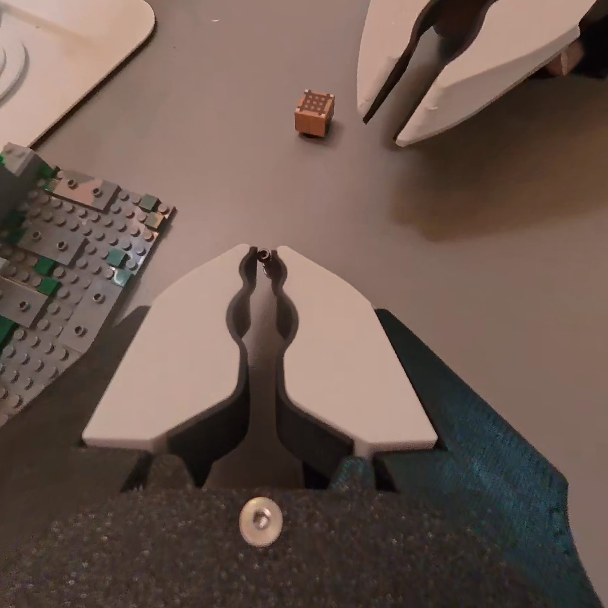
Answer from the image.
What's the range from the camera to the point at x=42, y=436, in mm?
About 60mm from the camera.
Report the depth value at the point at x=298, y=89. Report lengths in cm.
The point at x=298, y=89 sits about 19.4cm away.
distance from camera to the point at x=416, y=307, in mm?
Its depth is about 158mm.
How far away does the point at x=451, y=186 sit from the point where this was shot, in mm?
174mm or so.
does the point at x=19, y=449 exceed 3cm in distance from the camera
yep
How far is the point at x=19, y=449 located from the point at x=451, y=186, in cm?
That's roughly 18.4cm.
